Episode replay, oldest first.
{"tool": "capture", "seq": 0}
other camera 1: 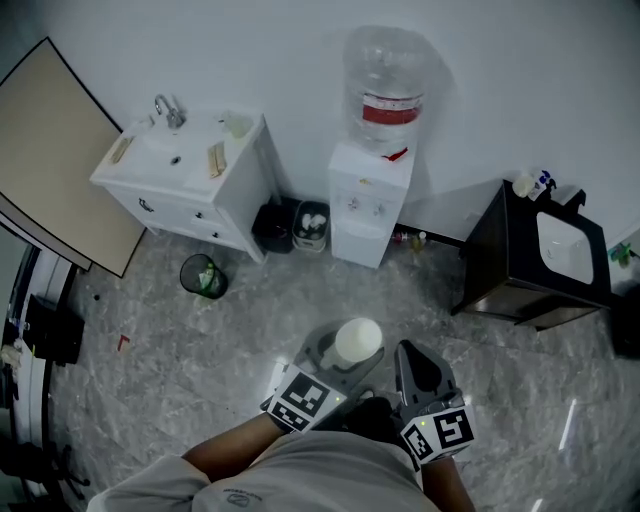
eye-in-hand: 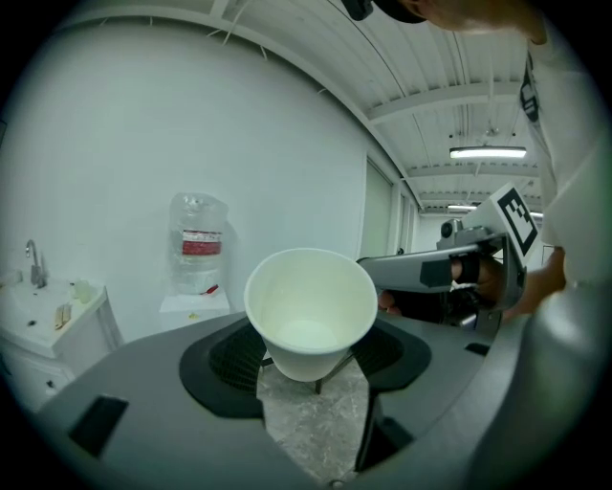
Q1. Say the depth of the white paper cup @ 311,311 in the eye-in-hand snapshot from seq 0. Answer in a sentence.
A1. I'd estimate 0.095 m.

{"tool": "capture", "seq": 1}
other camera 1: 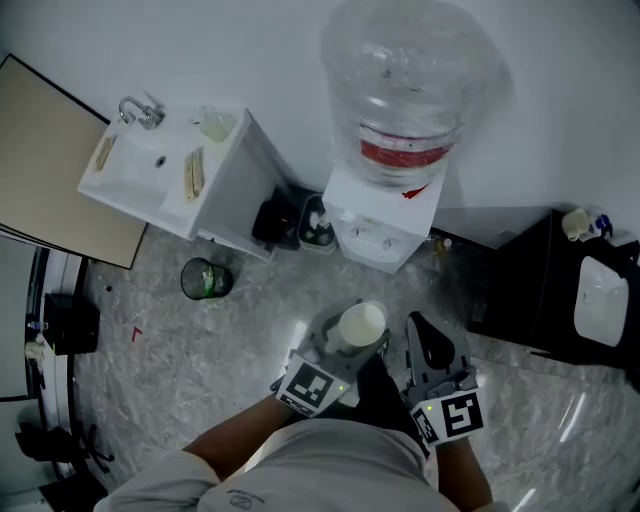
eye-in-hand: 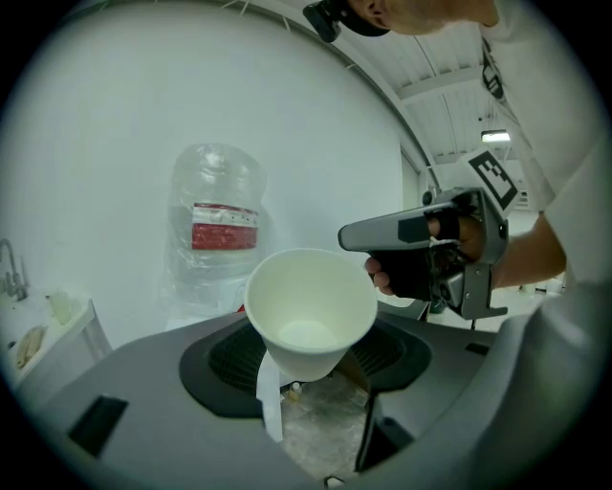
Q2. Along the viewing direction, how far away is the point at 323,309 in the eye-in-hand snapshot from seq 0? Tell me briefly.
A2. Around 0.093 m.

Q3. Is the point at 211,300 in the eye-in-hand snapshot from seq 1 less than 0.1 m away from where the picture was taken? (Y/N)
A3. N.

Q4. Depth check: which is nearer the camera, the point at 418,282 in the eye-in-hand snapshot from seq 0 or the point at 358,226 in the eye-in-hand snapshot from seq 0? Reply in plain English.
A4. The point at 418,282 in the eye-in-hand snapshot from seq 0, I think.

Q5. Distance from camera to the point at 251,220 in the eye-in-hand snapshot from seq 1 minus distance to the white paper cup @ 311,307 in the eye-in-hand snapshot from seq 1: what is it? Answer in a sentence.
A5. The point at 251,220 in the eye-in-hand snapshot from seq 1 sits 0.256 m further back.

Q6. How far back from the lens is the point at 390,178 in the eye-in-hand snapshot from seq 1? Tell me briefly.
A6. Somewhere near 1.219 m.

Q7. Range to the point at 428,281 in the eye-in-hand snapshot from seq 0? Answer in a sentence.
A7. That's 0.081 m.

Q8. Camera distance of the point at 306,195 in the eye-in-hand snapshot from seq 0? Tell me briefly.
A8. 1.136 m.

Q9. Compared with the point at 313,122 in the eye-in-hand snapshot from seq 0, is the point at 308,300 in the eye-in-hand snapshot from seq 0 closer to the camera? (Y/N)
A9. Y.

